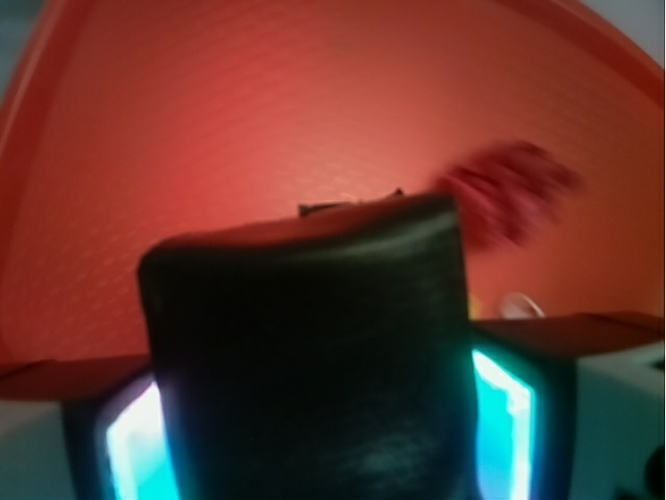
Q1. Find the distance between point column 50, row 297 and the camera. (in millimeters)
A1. 163

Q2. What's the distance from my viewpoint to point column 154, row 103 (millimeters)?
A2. 163

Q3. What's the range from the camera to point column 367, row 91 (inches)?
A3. 6.7

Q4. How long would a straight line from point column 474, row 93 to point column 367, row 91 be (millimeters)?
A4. 57

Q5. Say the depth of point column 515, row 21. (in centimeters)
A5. 17.4

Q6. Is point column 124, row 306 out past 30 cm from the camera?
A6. no

